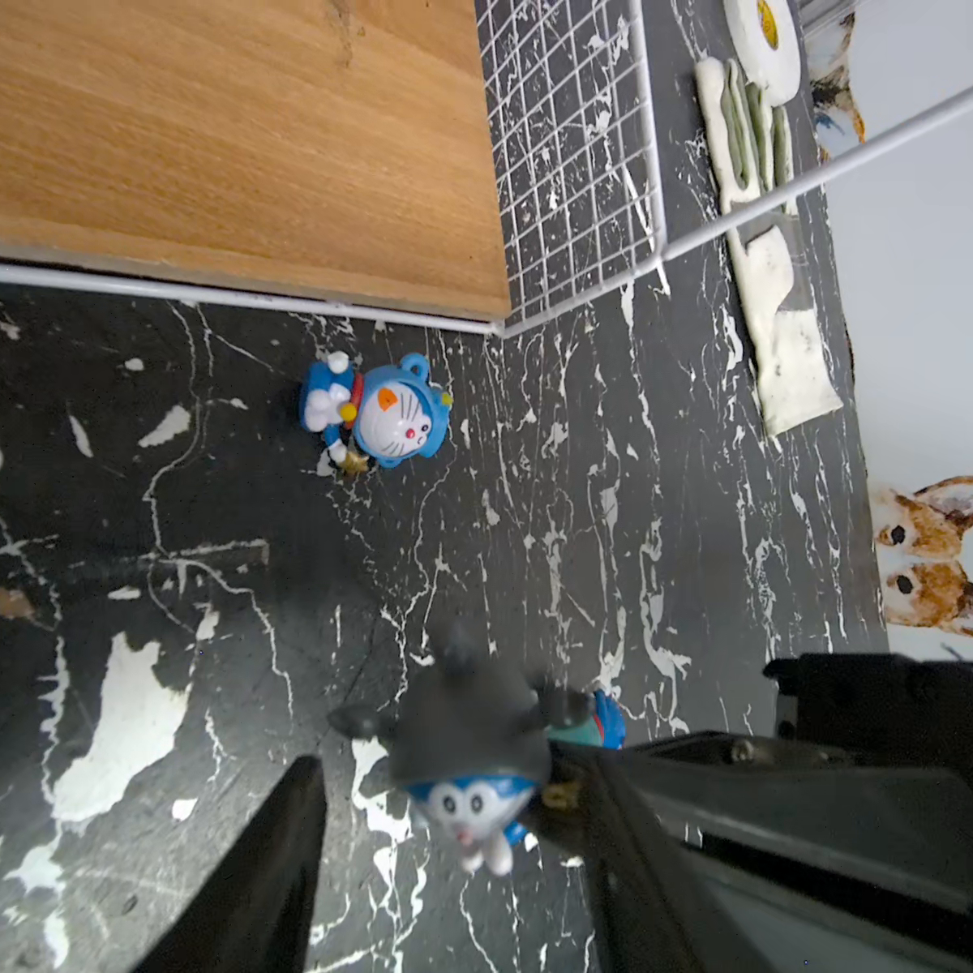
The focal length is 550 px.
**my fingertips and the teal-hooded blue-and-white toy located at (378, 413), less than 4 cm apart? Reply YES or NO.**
NO.

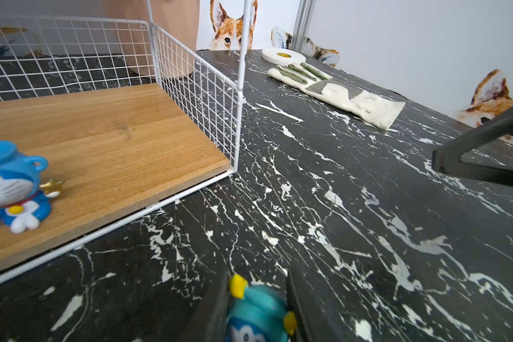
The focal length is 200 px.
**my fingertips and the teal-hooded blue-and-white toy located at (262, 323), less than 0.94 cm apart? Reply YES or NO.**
NO.

